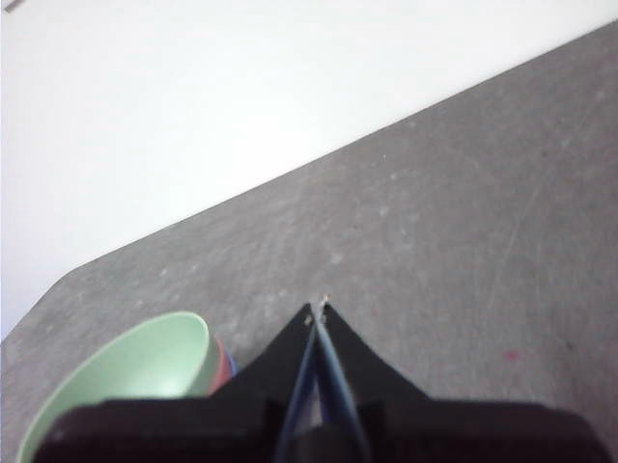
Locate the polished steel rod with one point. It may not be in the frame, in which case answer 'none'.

none

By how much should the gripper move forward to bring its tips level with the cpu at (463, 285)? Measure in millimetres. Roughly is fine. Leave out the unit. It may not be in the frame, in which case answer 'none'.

none

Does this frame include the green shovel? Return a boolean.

false

